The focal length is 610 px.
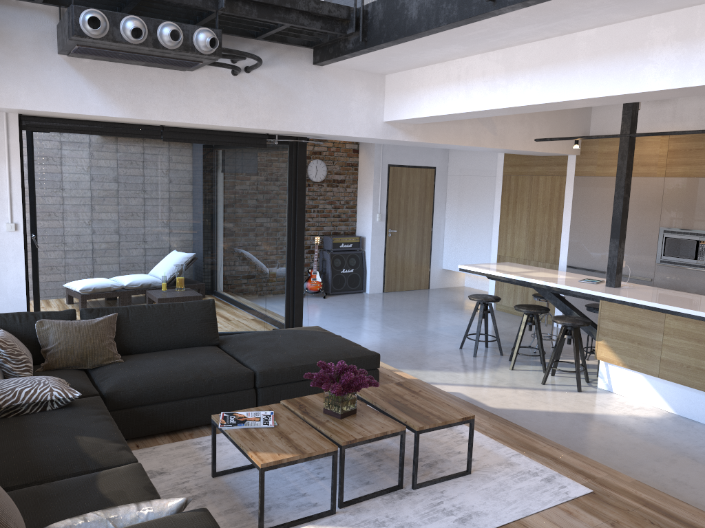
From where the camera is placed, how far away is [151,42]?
163 inches

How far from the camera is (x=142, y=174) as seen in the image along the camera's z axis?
5862 millimetres

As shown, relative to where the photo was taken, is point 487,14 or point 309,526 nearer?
point 309,526

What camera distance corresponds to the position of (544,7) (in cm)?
359

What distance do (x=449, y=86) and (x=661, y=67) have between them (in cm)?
192

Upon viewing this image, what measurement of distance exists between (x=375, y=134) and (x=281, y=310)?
6.74ft

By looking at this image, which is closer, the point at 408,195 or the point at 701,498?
the point at 701,498

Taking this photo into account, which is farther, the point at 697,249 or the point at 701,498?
the point at 697,249

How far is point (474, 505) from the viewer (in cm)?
310

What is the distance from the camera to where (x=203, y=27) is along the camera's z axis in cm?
430

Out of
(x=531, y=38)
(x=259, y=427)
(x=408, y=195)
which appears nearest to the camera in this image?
(x=259, y=427)

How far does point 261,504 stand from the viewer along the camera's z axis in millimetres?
2745

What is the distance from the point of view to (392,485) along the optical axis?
10.8 feet

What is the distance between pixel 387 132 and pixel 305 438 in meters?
3.87

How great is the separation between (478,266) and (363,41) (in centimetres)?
314

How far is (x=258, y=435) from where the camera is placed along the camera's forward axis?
9.90ft

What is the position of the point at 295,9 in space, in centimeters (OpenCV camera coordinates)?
(-43, -201, 464)

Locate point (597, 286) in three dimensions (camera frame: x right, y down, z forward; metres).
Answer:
(2.35, 0.12, 5.86)

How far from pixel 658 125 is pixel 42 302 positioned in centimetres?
683

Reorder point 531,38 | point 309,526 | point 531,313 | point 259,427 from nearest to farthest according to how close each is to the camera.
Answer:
point 309,526, point 259,427, point 531,38, point 531,313

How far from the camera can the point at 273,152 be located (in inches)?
242

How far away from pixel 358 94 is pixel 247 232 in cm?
176

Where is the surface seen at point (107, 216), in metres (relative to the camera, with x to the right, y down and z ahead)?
(-2.35, -0.55, 5.83)
